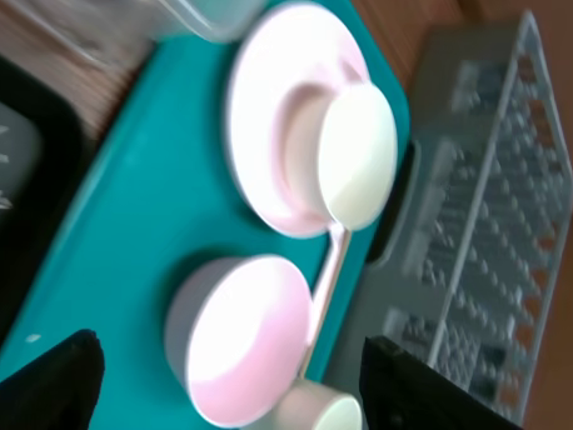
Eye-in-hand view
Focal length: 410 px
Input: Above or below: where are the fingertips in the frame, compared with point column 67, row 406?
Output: Above
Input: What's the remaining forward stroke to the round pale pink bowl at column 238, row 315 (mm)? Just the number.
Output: 185
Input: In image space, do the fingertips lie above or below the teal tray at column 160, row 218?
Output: Below
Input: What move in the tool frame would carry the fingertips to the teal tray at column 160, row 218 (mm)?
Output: left by 47, then down by 54, then forward by 169
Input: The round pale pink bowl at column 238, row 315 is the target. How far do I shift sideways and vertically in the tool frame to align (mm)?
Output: right by 5, then down by 151
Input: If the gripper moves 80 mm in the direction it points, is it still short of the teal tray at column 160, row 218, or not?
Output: Yes
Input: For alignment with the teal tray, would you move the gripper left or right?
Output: left
